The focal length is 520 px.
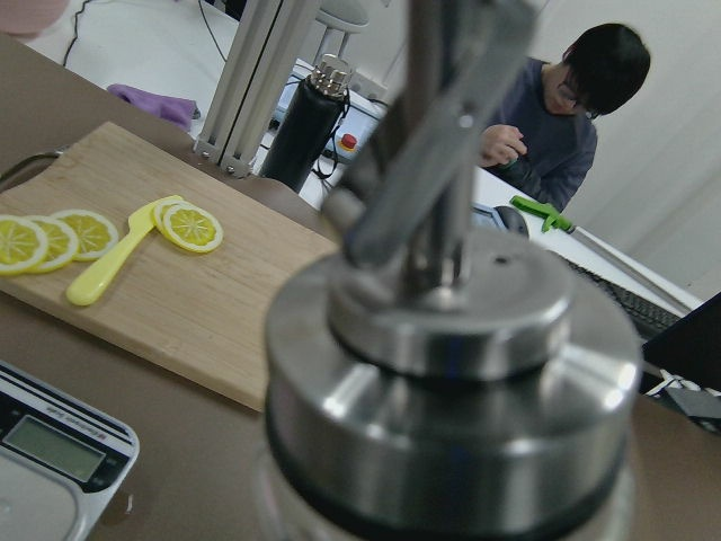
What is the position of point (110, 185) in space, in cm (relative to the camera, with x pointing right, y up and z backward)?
(-24.1, 8.0, -50.0)

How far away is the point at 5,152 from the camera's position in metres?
0.487

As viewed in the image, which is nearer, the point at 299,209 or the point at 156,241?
the point at 156,241

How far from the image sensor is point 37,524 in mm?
278

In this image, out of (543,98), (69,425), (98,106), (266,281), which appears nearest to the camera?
(69,425)

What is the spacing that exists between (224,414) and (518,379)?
1.082ft

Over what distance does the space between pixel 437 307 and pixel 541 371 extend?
3.1 cm

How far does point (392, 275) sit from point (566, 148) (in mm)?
1456

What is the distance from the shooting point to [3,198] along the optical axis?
1.416 feet

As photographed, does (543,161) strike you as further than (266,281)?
Yes

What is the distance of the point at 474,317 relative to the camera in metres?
0.128

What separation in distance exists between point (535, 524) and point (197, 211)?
45.8 centimetres

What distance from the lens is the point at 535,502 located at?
124mm

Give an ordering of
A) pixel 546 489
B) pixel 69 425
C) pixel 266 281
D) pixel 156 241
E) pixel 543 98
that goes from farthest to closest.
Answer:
pixel 543 98
pixel 266 281
pixel 156 241
pixel 69 425
pixel 546 489

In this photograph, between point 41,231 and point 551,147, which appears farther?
point 551,147

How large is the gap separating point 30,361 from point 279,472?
310 millimetres

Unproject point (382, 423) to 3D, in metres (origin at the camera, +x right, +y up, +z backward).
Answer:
(0.005, -0.036, -0.123)

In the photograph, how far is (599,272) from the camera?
120.0cm

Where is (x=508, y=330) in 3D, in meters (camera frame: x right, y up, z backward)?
(0.035, -0.015, -0.125)

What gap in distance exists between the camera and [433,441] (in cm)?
12.0

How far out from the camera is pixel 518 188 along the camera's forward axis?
4.645 feet

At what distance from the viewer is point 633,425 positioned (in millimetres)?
665

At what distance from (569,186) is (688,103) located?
48.64 inches
